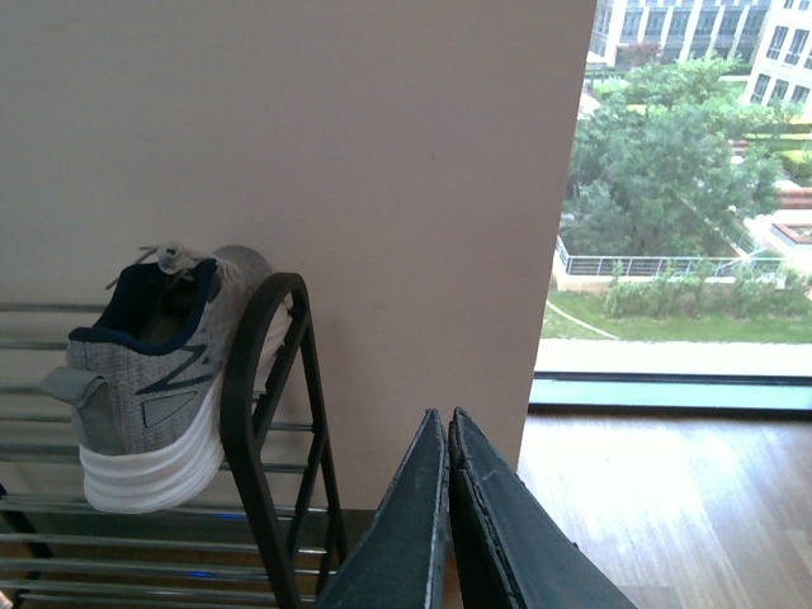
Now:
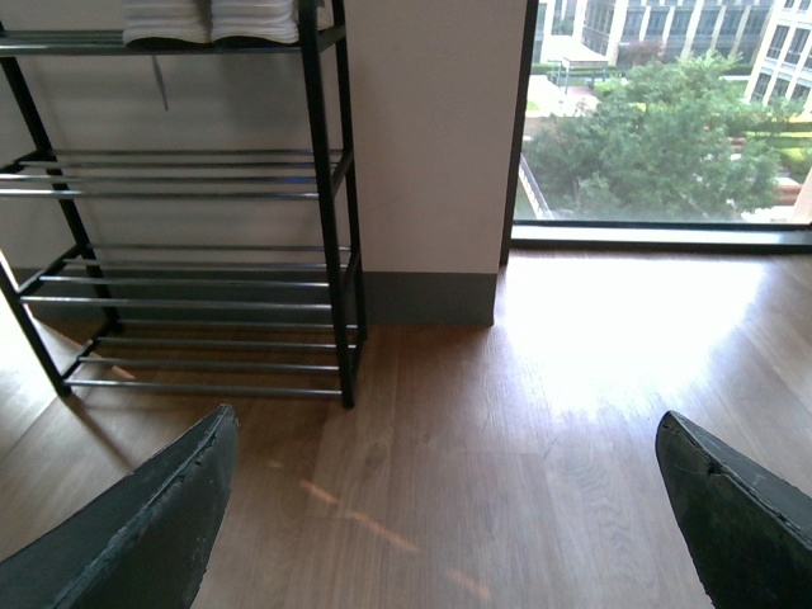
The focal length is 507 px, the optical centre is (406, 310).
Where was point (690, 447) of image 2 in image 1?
on the gripper
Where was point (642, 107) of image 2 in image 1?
[641, 110]
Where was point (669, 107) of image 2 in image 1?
[669, 110]
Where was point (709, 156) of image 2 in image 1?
[710, 160]
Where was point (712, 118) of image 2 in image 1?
[712, 122]
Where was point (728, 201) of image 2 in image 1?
[730, 207]
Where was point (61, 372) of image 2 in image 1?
hidden
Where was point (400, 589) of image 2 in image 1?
out of view
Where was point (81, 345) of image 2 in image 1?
hidden
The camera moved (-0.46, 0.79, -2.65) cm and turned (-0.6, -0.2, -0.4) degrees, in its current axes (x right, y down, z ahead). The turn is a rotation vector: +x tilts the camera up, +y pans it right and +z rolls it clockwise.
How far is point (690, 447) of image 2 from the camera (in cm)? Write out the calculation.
Same point in image 1: it moves with the camera, so can't triangulate
Estimated depth ≈ 8.8 cm
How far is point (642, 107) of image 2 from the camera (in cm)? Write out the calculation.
Same point in image 1: (641, 110)
Lens distortion: small
Corrected for the turn = (641, 110) rotated by (0.6, 0.2, 0.4) degrees = (646, 105)
Parallax in x = 646 − 642 = 4 px, too small to triangulate
Estimated depth ≈ 113.7 cm
